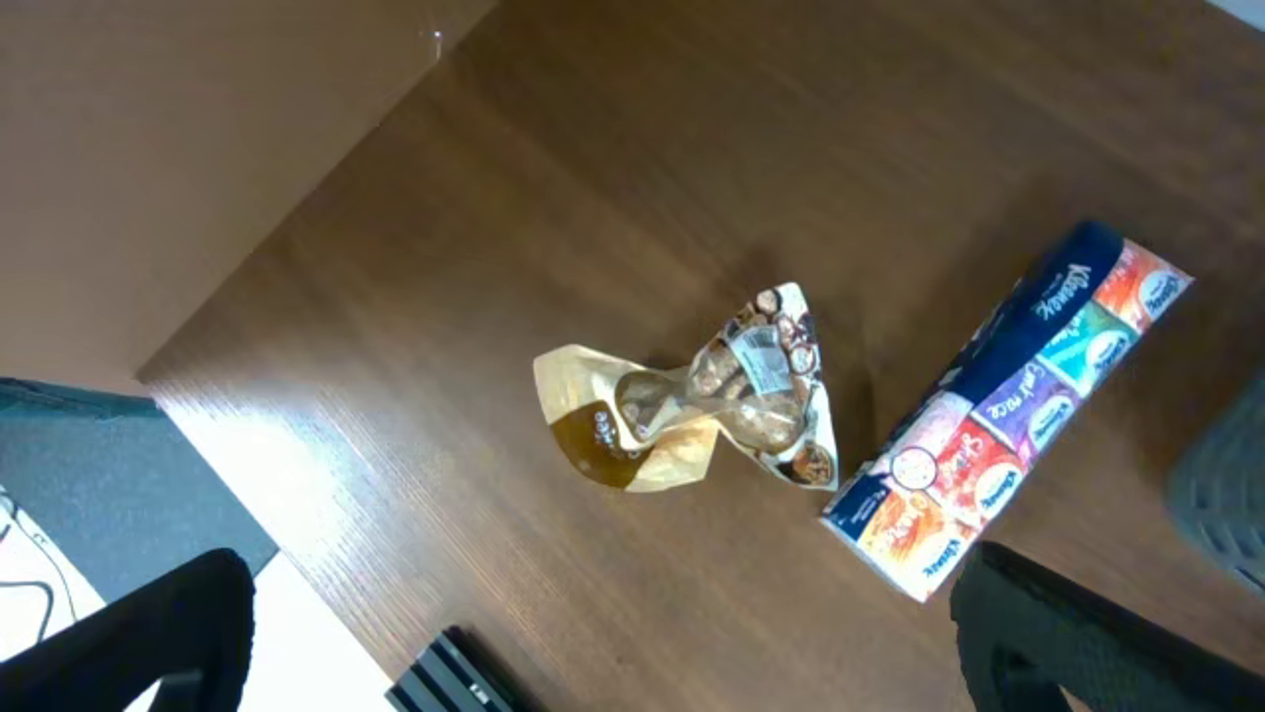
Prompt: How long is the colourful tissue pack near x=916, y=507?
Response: roughly 0.266 meters

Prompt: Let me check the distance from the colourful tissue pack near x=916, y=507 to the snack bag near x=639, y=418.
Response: roughly 0.184 meters

